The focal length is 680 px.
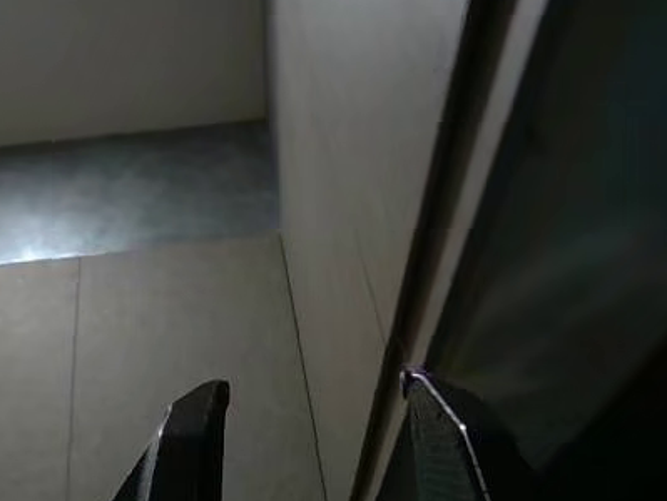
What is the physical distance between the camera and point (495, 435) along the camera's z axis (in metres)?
0.087

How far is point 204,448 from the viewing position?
83 mm

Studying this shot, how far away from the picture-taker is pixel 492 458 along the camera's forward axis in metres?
0.082

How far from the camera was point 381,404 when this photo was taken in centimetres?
79.8

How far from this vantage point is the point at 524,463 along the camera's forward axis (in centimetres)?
8.2

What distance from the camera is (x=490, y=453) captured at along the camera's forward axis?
83mm

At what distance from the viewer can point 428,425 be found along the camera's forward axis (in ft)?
0.332
